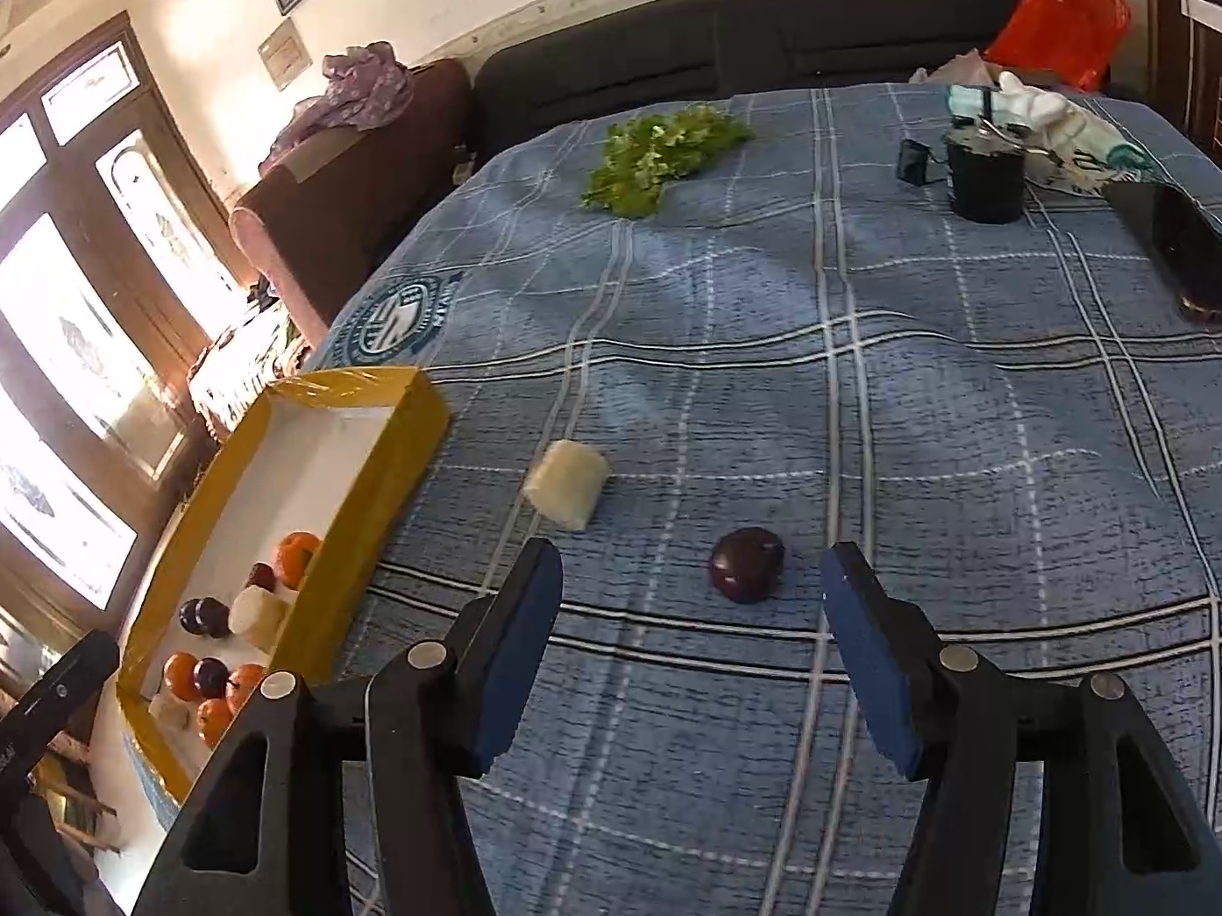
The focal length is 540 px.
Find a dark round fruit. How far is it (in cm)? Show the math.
Pixel: (748, 557)
Endpoints: (735, 601), (755, 528)
Apparent size = sqrt((755 - 735)^2 + (601 - 528)^2) = 76 px
True size: about 2.8 cm
Distance = focal length * true size / apparent size = 540 * 2.8 / 76 = 19.9 cm
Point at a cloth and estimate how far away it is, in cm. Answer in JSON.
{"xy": [1089, 479], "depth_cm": 16.6}
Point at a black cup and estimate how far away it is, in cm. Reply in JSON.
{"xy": [986, 166], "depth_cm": 28.0}
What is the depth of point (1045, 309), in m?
0.243
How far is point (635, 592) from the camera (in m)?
0.213
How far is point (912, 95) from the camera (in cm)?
45.3
